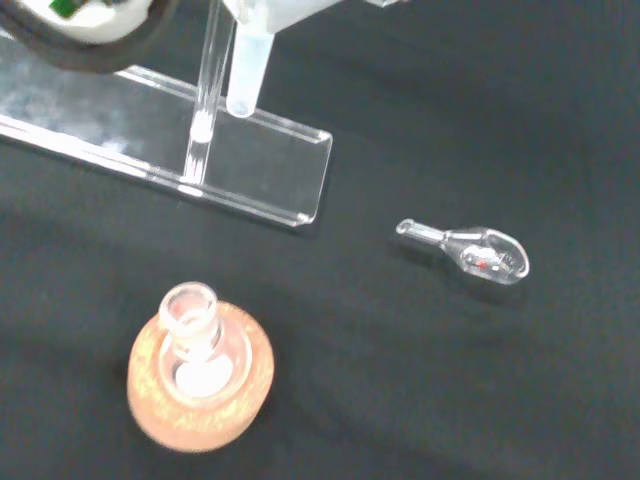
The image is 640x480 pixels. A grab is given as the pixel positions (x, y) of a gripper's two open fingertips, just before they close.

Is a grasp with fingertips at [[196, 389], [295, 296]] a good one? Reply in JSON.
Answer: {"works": false, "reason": "finger_hits_object"}

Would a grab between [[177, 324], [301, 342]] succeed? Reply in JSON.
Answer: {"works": false, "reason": "slips"}

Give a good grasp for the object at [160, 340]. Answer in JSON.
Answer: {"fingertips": [[122, 381], [259, 282]]}

